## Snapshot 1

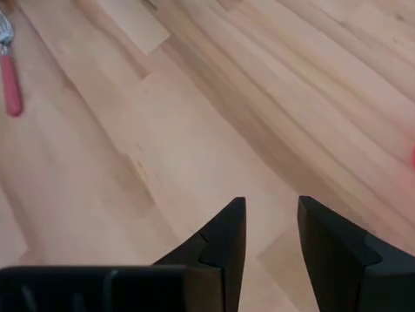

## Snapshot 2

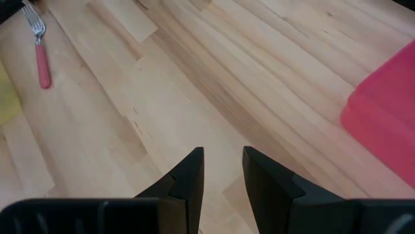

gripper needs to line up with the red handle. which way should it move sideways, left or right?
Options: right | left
left
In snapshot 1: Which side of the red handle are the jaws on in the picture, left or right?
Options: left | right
right
